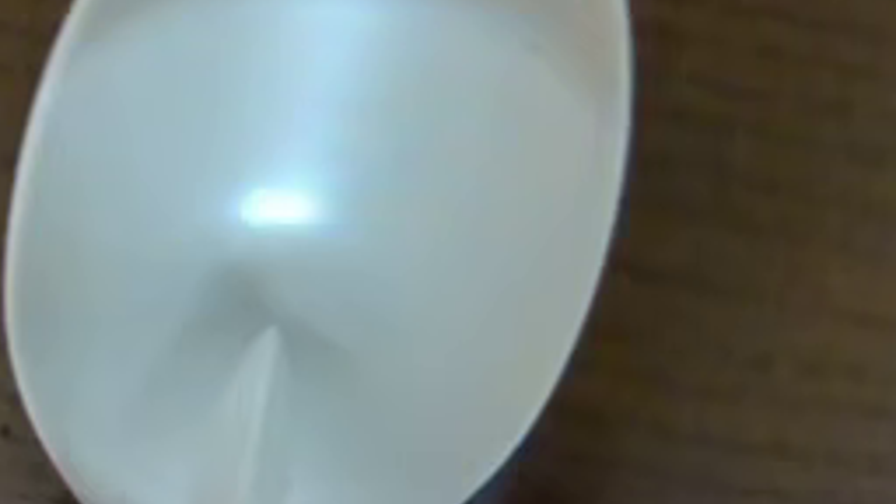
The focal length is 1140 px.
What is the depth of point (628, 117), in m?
0.08
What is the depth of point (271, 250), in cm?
7.7
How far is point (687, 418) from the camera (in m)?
0.09
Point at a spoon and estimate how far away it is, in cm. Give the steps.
Pixel: (330, 138)
Edge pixels: (16, 197), (577, 337)
Size in pixels = √((577 − 16)² + (337 − 197)²) = 578 px
True size ≈ 4.0 cm
Distance from the camera = focal length × true size ÷ size in pixels = 1140 × 4.0 ÷ 578 = 7.9 cm
